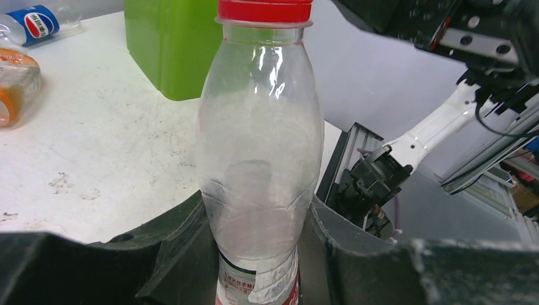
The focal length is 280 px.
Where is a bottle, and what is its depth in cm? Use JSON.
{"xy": [260, 122], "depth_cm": 8.5}
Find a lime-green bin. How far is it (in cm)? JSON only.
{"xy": [173, 28], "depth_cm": 47.9}
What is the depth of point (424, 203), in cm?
66.8
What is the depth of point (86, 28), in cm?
65.6
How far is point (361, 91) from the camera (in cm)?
72.3
